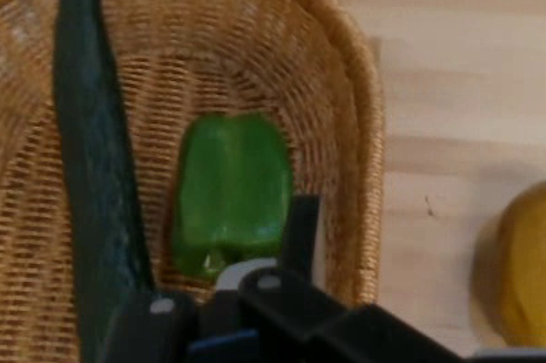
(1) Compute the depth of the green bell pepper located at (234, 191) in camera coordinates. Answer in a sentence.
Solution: From the lens, the green bell pepper located at (234, 191) is about 40.9cm away.
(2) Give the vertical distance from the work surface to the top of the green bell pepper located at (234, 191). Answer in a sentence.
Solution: Measured up from the work surface, the highest point of the green bell pepper located at (234, 191) is at 7.1cm.
